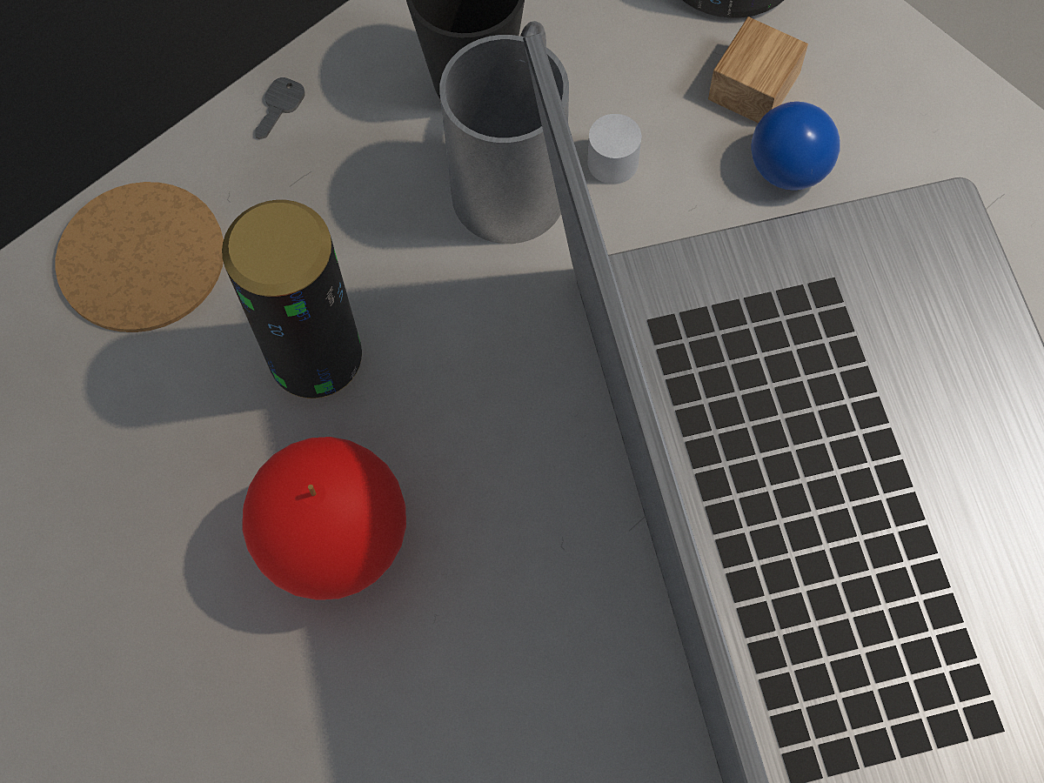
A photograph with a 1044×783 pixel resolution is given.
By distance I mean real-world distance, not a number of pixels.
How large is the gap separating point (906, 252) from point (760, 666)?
259 mm

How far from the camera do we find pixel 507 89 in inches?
31.35

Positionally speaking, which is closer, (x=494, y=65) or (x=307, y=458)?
(x=307, y=458)

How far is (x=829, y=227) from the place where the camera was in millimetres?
815

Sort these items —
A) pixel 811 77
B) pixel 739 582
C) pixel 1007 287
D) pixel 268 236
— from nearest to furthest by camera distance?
pixel 268 236
pixel 739 582
pixel 1007 287
pixel 811 77

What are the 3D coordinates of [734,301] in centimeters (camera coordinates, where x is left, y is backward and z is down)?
(-12.1, -79.6, -5.1)

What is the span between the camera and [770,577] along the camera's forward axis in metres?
0.732

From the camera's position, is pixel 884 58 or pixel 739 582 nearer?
pixel 739 582

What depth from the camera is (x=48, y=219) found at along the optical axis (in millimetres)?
838

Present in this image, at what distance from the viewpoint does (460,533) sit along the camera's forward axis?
29.83 inches

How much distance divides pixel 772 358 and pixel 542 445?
0.137m

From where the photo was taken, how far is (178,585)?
2.455 feet

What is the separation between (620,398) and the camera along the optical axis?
2.104 feet

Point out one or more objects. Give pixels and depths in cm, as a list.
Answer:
- ball [795, 145]: 79.7 cm
- laptop [834, 475]: 75.4 cm

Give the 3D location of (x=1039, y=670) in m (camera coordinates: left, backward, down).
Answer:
(-0.262, -0.713, 0.141)

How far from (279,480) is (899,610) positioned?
1.060ft

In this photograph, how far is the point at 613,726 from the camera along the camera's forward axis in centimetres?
71.6

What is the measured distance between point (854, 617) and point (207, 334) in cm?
39.1
